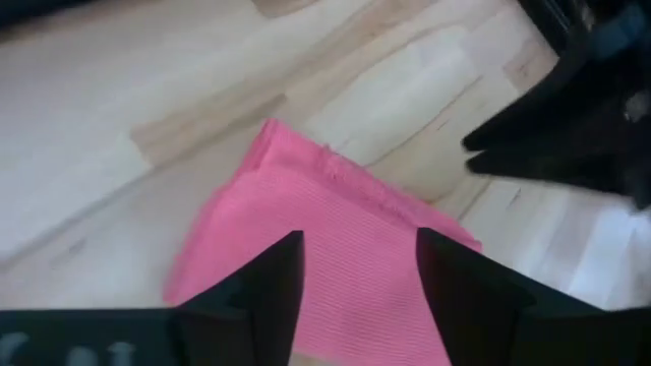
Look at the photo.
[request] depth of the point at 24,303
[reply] approximately 5.3 inches
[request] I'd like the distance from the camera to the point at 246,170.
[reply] approximately 7.4 inches
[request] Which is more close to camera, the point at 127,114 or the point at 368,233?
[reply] the point at 127,114
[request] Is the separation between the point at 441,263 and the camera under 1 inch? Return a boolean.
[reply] false
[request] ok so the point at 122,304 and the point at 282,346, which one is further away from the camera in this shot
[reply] the point at 122,304
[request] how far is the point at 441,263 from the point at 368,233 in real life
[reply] approximately 4.7 inches
